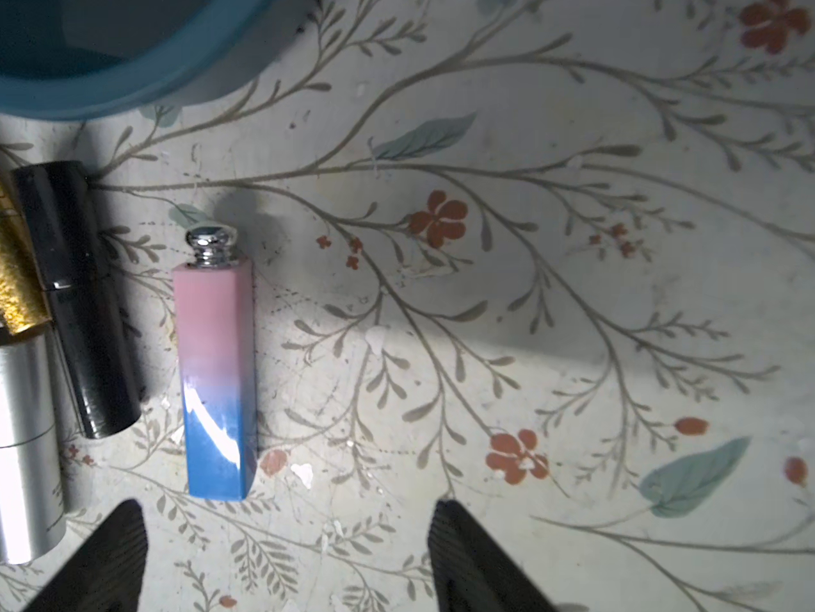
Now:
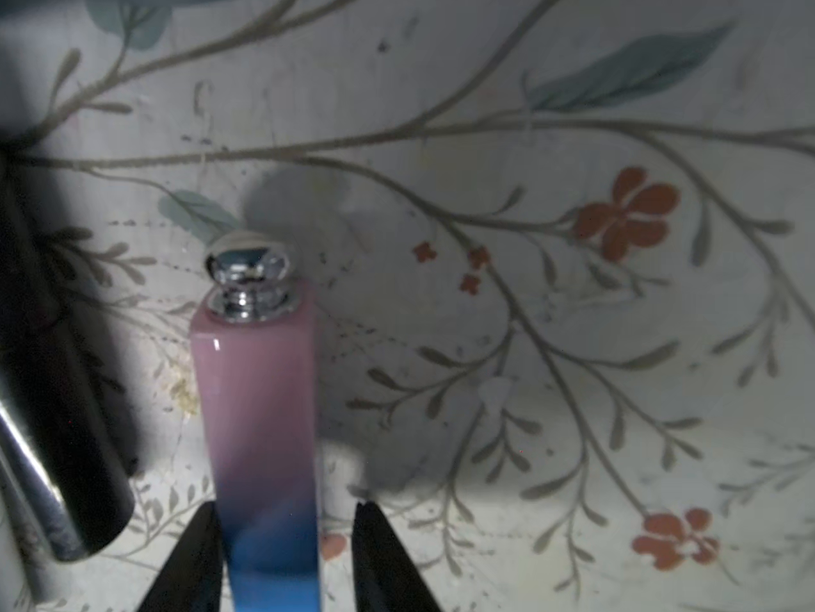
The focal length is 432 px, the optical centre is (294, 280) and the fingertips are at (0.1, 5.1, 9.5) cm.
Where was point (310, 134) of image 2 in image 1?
[254, 172]
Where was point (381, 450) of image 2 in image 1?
[306, 381]
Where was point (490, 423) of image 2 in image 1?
[375, 360]
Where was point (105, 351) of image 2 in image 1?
[131, 307]
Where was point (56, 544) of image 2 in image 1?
[89, 425]
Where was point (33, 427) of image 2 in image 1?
[84, 342]
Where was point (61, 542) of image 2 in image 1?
[92, 422]
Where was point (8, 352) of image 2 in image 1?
[76, 288]
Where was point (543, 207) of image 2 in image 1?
[389, 214]
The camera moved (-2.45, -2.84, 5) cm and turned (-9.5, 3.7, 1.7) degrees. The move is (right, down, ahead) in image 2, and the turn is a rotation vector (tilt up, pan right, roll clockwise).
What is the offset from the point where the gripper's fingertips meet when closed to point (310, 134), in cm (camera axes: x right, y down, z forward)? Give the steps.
Match in image 1: (254, 172)
Lens distortion: small
Without the rotation = (254, 172) rotated by (9.5, -3.7, -1.7) degrees = (218, 92)
Parallax in x = 218 − 310 = -92 px
Pixels from centre = 218 − 294 = -76 px
Depth = (focal length × move right − pixels from centre × move ahead) / parallax = (432 × (-2.45) − (-76) × 5) / (-92) = (-1058.4 − (-380)) / (-92) = -678.4 / (-92) = 7.4 cm
Right of the camera ≈ 0.3 cm
Down from the camera ≈ -2.3 cm
From the fingertips = (right, down, depth) − fingertips = (0.3, -2.3, 7.4) − (0.1, 5.1, 9.5) = (0.2, -7.4, -2.1) cm
Would the fingertips close on that exact spot? no
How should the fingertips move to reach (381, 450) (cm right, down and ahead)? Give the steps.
Match in image 1: (306, 381)
Lens distortion: small
Without the rotation = (306, 381) rotated by (9.5, -3.7, -1.7) degrees = (280, 308)
Parallax in y = 308 − 450 = -142 px
Pixels from centre = 308 − 280 = 28 px
Depth = (focal length × move down − pixels from centre × move ahead) / parallax = (432 × (-2.84) − 28 × 5) / (-142) = (-1226.88 − 140) / (-142) = -1366.88 / (-142) = 9.6 cm
Right of the camera ≈ 2.0 cm
Down from the camera ≈ 3.5 cm
From the fingertips = (right, down, depth) − fingertips = (2.0, 3.5, 9.6) − (0.1, 5.1, 9.5) = (1.9, -1.6, 0.1) cm
Would the fingertips close on that exact spot? maybe
